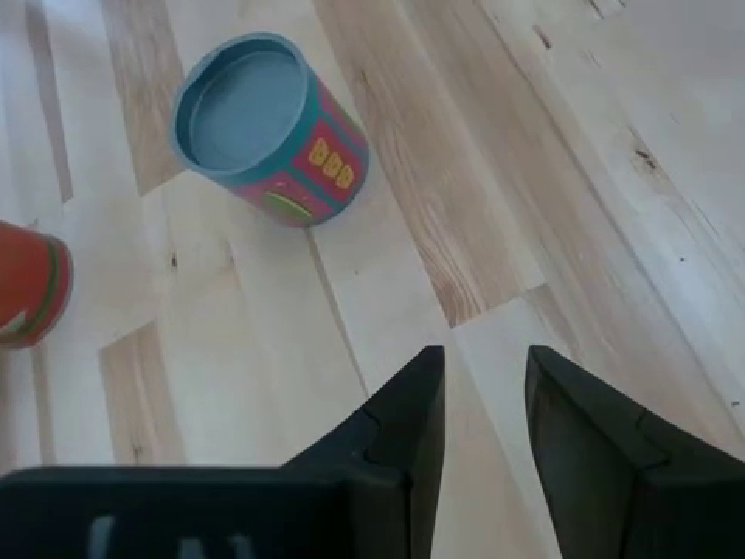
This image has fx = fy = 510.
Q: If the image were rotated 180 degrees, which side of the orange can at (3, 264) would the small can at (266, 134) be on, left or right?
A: left
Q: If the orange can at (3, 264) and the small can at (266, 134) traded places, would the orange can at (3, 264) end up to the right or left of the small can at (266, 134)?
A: right
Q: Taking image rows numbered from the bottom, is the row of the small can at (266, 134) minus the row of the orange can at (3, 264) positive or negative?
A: positive
